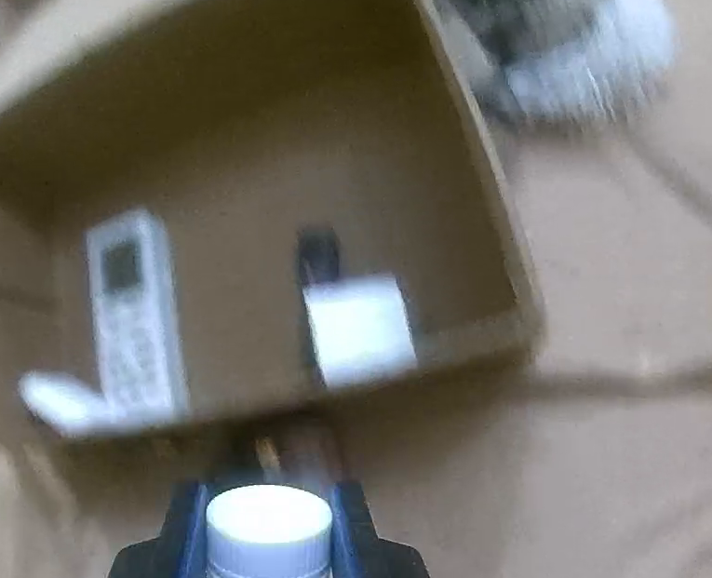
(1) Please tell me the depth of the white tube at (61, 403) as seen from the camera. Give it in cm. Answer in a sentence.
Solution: Along the camera's viewing axis, the white tube at (61, 403) is 27.9 centimetres out.
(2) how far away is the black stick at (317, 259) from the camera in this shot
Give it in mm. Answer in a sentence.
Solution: The distance from the camera to the black stick at (317, 259) is 282 millimetres.
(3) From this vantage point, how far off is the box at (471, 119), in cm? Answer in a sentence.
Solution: Along the camera's viewing axis, the box at (471, 119) is 18.7 centimetres out.
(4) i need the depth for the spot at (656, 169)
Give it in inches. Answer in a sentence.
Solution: The distance from the camera to the spot at (656, 169) is 10.5 inches.
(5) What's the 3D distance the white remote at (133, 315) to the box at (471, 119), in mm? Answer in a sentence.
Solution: The actual distance between the white remote at (133, 315) and the box at (471, 119) is close to 206 millimetres.
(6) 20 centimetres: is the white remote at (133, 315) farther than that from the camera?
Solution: yes
